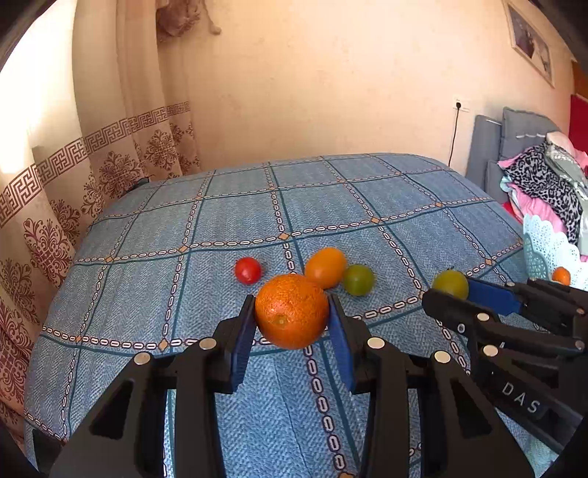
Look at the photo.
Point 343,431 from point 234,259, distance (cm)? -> Estimated: 20.6 centimeters.
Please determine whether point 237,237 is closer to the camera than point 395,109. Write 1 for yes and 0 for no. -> 1
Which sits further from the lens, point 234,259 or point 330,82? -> Looks like point 330,82.
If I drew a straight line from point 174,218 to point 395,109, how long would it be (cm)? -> I get 119.0 centimeters.
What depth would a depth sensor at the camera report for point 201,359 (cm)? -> Its depth is about 6.6 centimeters.
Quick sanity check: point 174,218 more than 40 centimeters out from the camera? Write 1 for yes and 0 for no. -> 0
